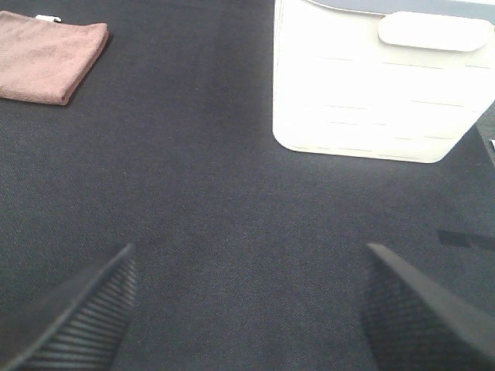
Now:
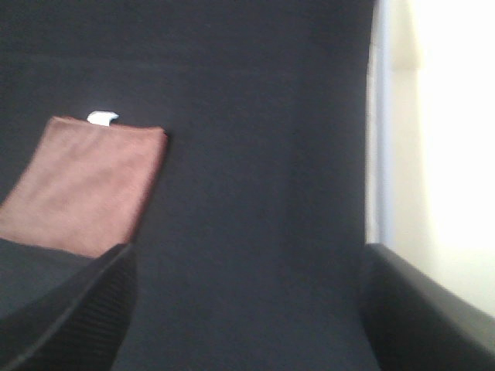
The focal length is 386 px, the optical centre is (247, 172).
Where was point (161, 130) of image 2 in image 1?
[105, 24]
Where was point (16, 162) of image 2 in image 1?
out of view
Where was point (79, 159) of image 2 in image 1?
[23, 40]
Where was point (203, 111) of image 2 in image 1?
[141, 24]
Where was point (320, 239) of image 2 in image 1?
[238, 100]
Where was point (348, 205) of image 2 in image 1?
[259, 83]
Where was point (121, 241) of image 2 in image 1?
[63, 90]
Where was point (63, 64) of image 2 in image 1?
out of view
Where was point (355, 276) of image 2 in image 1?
[264, 120]
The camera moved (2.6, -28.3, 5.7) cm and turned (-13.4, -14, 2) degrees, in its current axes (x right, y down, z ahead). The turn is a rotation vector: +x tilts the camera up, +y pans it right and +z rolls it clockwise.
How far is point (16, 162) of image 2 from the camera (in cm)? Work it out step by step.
In image 1: out of view, so can't triangulate
Depth ≈ 50.3 cm
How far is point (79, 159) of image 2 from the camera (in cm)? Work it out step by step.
In image 1: (23, 40)
Lens distortion: small
Corrected for the turn = (23, 40) rotated by (13.4, 14, -2) degrees = (113, -44)
Shift in y = -44 − 159 = -203 px
Pixels from centre = -44 − 172 = -216 px
Depth = (focal length × move down − pixels from centre × move ahead) / shift = (386 × (-28.3) − (-216) × 5.7) / (-203) = (-10923.8 − (-1231.2)) / (-203) = -9692.6 / (-203) = 47.7 cm
